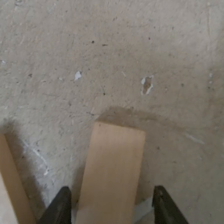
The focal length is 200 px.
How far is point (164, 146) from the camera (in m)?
0.11
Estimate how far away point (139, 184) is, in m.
0.10
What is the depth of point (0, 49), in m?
0.11
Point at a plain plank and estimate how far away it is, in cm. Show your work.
Position in the image: (114, 154)
Edge pixels: (80, 191), (135, 200)
Size in pixels = √((135 − 80)² + (200 − 191)²) = 56 px
Physical size ≈ 2.5 cm
Distance from the camera = focal length × physical size ÷ size in pixels = 200 × 2.5 ÷ 56 = 8.9 cm
